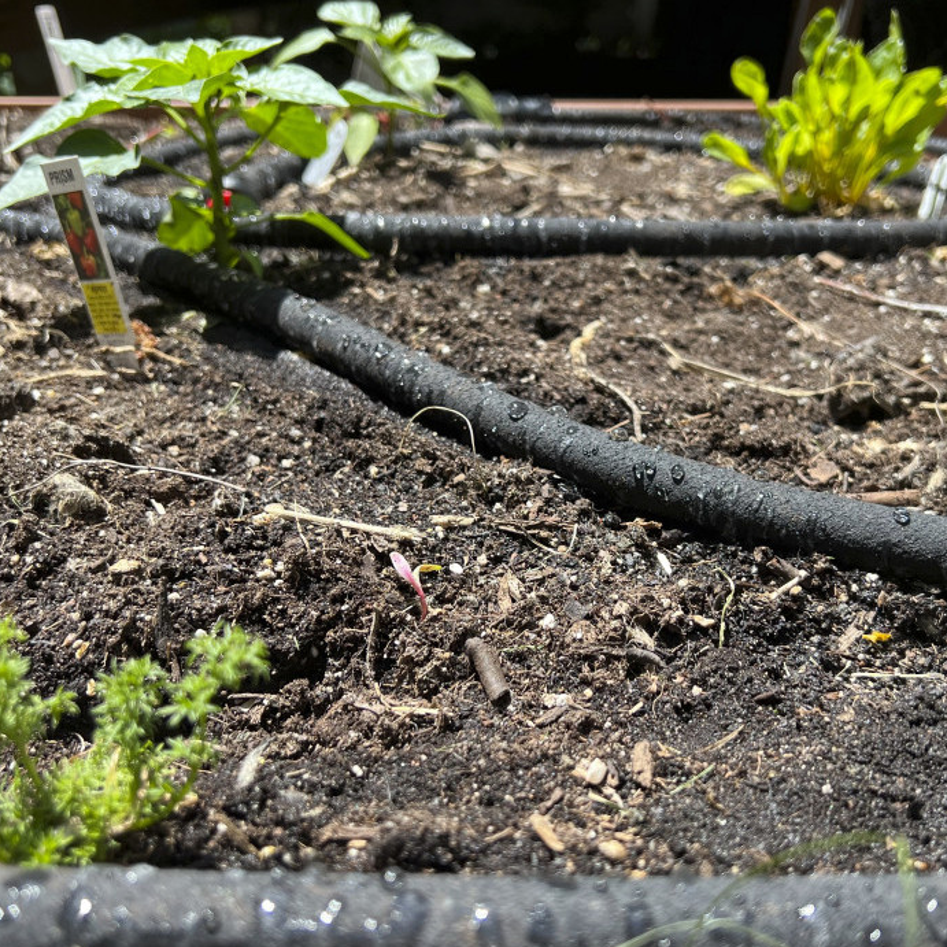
- How much distance separates the camera from the white plastic marker at (88,251)?
(a) 97.6 cm (b) 50.2 cm (c) 25.9 cm (d) 189.6 cm
- (b)
- Work out how far the point at (145,539) is from the white plastic marker at (88,251).
(a) 27.7 cm (b) 103.8 cm (c) 53.6 cm (d) 14.3 cm
- (d)
- What distance is the point at (526,509) from the camera at?
(a) 96.9 cm (b) 46.1 cm
- (b)
- I'd like the distance from the camera to the point at (145,539).
(a) 78.3 cm (b) 43.2 cm (c) 23.9 cm (d) 13.2 cm
- (b)
